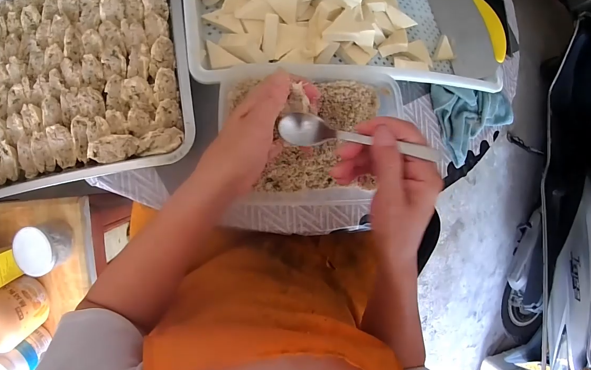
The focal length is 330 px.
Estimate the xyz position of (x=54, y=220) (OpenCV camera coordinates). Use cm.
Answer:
(-41.6, 5.0, 45.2)

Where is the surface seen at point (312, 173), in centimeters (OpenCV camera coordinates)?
(2.0, -1.3, 38.3)

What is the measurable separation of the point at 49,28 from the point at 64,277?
434 mm

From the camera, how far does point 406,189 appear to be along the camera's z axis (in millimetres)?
245

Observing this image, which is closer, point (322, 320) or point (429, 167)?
point (429, 167)

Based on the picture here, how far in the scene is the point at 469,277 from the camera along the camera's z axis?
50.06 inches

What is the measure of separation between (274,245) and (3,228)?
53.3cm

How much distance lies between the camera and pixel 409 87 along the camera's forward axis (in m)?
0.44

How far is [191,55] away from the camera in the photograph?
1.090ft

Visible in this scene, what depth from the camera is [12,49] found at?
286 mm

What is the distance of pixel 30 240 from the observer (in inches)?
14.42

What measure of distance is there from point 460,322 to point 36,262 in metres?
1.57

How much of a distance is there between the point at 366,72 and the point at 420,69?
101 millimetres

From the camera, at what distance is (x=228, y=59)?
0.37 m

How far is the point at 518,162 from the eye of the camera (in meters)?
1.31

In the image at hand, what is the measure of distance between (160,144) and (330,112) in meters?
0.20

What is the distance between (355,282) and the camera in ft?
1.58

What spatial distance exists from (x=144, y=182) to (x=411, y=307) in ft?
1.14

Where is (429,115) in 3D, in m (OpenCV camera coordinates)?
(0.204, -0.108, 0.454)
